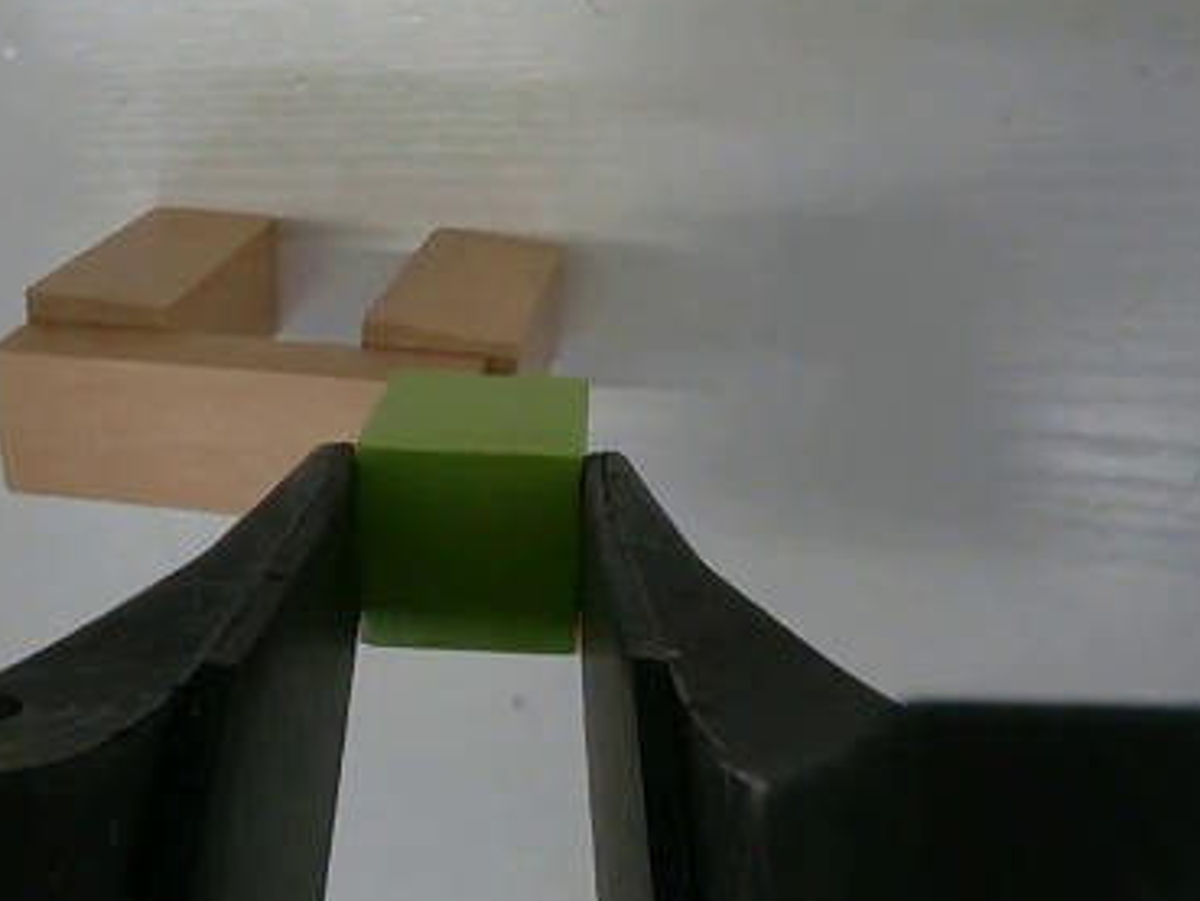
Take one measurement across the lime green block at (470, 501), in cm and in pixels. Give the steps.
True size ≈ 3.2 cm
Edge pixels: (465, 649), (475, 376)
Apparent size = sqrt((475 - 465)^2 + (649 - 376)^2) = 273 px
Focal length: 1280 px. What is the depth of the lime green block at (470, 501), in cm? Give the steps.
Depth = focal length * true size / apparent size = 1280 * 3.2 / 273 = 15.0 cm
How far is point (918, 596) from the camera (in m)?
0.248
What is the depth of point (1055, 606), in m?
0.244
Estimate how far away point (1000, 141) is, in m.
0.216
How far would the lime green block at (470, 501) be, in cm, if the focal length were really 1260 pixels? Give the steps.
Depth = focal length * true size / apparent size = 1260 * 3.2 / 273 = 14.8 cm
